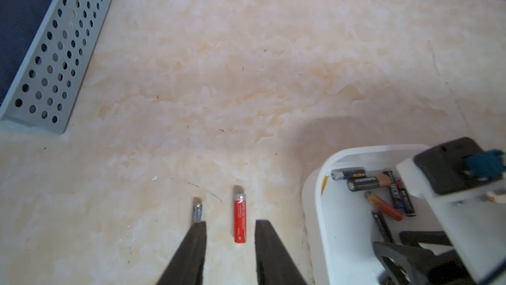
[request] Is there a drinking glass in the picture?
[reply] No, there is no drinking glass in view.
[request] Left or right: which way must the jaws travel to line up with the grey battery @ (196, 213)?
[reply] left
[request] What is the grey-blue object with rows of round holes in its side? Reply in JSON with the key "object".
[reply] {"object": "perforated basket"}
[request] Does the red battery @ (240, 218) appear on the left or right relative to the tool tip?
[reply] right
[request] Where's the light-blue perforated basket @ (58, 47) relative to the claw, left or right?
[reply] left
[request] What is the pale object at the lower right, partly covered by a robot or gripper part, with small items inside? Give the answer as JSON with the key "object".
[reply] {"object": "white container"}
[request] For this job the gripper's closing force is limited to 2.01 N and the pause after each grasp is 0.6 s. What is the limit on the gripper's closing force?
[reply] 2.01 N
